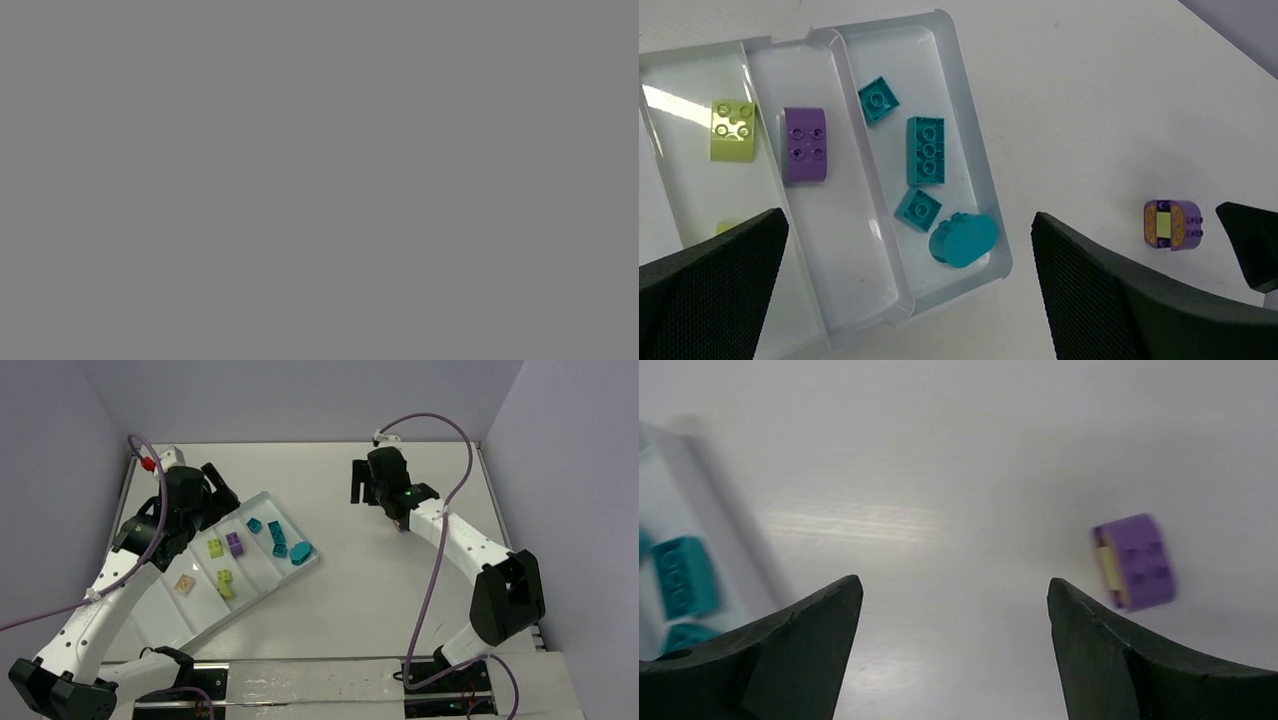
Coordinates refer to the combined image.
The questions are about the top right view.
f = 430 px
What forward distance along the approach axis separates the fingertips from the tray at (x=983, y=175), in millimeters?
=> 188 millimeters
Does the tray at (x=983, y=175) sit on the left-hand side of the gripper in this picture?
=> No
